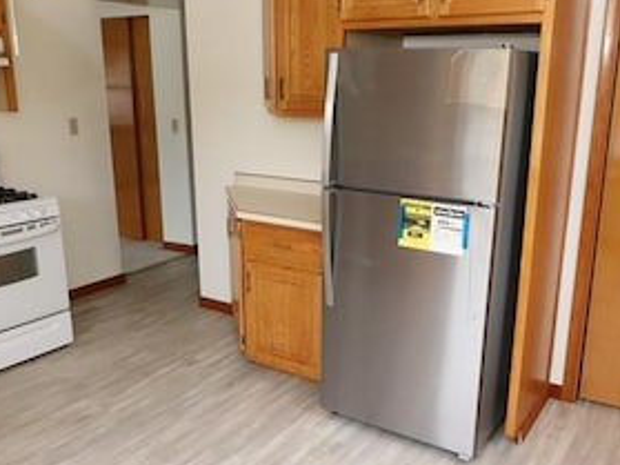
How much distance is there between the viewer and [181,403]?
319 centimetres

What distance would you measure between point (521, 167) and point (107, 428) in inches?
82.0

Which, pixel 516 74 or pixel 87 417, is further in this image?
pixel 87 417

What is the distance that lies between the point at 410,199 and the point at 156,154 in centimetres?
368

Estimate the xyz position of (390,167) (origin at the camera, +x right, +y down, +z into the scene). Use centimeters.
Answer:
(31, -25, 264)

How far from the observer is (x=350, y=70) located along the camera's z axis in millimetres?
2659

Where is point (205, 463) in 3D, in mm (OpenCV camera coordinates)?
(-429, 949, 2676)

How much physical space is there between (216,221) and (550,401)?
2.30 metres

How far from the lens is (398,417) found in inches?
111

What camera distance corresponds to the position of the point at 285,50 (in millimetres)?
3493

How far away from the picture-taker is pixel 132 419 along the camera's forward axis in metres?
3.03

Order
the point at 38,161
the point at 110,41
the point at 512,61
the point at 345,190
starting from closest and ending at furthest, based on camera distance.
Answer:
the point at 512,61 → the point at 345,190 → the point at 38,161 → the point at 110,41

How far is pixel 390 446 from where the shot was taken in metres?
2.84

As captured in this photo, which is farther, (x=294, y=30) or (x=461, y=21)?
(x=294, y=30)

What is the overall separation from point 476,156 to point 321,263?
1.01 meters

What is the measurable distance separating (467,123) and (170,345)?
2.27 meters

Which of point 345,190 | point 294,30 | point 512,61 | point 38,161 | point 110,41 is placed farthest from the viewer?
point 110,41

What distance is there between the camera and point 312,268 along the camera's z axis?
3.23 meters

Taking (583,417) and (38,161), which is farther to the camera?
(38,161)

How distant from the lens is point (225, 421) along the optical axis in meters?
3.02

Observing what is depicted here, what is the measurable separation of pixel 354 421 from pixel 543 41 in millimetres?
1772

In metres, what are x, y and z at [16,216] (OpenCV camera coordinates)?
(-1.50, -0.07, 3.44)

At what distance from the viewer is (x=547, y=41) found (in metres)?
2.42
